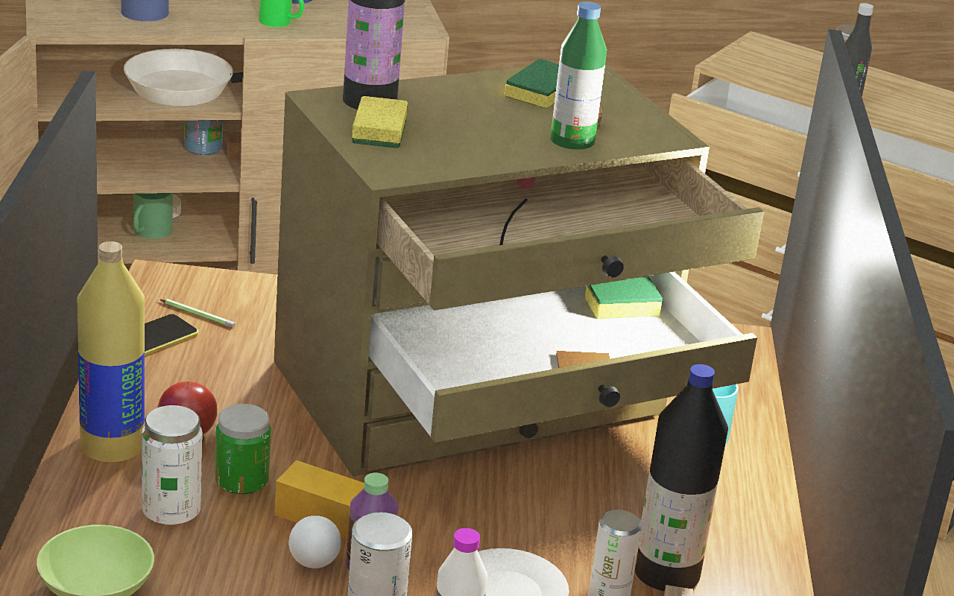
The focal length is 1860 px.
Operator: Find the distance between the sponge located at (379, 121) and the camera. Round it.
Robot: 247 cm
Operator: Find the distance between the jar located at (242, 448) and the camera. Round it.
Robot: 246 cm
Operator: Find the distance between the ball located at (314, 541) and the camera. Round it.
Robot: 234 cm
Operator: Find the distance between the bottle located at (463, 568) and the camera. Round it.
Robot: 216 cm
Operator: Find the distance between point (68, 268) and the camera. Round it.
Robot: 285 cm
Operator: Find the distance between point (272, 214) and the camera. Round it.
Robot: 419 cm
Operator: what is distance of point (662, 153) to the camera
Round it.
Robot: 253 cm
